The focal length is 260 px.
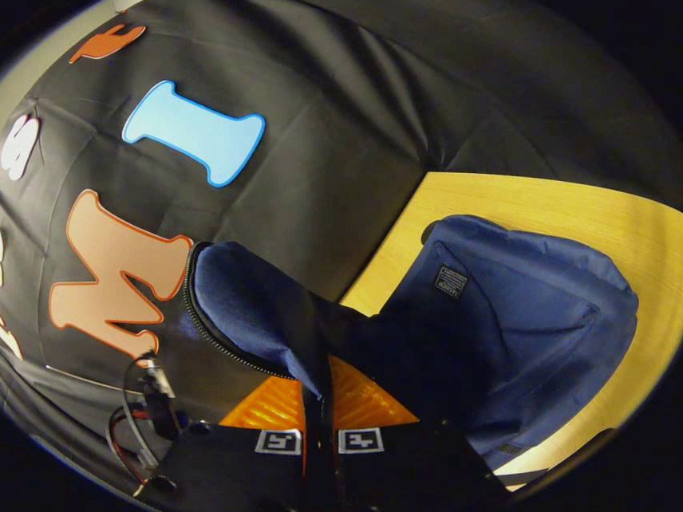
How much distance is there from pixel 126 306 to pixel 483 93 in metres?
0.940

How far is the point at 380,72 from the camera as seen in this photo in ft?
1.289

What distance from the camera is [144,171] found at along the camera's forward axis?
1.040 ft

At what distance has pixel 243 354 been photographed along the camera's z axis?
0.104m

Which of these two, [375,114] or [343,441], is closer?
[343,441]

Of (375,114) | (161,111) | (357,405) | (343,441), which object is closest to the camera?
(343,441)

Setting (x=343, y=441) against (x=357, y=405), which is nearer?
(x=343, y=441)

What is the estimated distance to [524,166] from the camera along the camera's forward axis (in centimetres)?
47.6

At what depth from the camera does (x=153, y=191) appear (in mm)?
335

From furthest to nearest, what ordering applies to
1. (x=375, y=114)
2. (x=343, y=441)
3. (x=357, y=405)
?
(x=375, y=114), (x=357, y=405), (x=343, y=441)

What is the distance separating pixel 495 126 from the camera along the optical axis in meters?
0.456

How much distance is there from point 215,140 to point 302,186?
0.186 m

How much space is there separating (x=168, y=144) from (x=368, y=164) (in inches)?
15.19

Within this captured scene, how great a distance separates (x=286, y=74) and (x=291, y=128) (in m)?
0.137

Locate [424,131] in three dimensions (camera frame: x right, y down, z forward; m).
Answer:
(0.191, -0.313, 0.481)

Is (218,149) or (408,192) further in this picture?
(408,192)

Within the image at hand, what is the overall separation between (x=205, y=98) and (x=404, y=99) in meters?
0.400

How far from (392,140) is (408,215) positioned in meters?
0.188

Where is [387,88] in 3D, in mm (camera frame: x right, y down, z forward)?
(106, -393, 415)

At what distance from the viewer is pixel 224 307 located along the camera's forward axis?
0.338ft

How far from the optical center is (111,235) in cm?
31.0

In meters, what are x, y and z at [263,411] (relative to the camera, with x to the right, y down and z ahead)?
(-0.029, 0.070, 0.078)

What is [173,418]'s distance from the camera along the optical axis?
0.257 m
